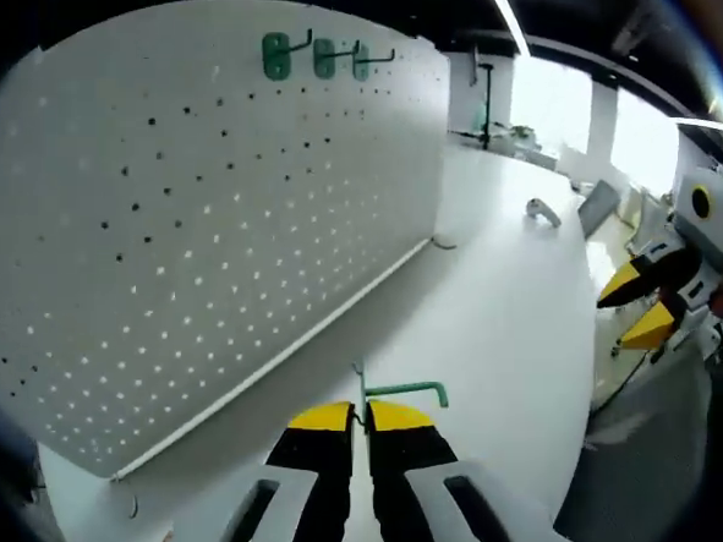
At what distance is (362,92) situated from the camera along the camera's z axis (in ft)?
0.761

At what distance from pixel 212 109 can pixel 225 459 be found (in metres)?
0.316

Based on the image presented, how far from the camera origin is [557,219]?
1.978ft

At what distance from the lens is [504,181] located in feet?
3.103

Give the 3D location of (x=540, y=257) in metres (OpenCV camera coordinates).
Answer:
(0.399, -0.033, 0.482)

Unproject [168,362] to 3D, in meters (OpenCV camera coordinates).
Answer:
(-0.173, 0.081, 0.175)

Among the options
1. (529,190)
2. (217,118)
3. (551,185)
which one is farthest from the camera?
(551,185)

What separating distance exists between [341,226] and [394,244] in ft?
0.462

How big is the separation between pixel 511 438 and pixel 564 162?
5.495m

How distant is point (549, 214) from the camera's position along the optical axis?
0.616m

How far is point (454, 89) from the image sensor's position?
10.512 ft

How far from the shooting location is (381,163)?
12.10 inches

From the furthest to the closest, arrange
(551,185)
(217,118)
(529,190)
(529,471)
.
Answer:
(551,185) > (529,190) > (529,471) > (217,118)

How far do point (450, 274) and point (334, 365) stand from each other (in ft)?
0.840

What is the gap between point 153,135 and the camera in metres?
0.109

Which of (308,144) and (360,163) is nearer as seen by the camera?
(308,144)

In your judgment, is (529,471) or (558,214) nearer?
(529,471)

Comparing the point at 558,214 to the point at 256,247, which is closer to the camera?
the point at 256,247

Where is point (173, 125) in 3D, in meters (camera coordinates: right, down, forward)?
(-0.123, -0.098, 0.117)

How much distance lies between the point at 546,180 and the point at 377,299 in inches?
52.40

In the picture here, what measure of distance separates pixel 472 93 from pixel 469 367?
4294mm

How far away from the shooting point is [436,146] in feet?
1.328

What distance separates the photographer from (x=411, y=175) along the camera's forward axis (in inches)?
14.86
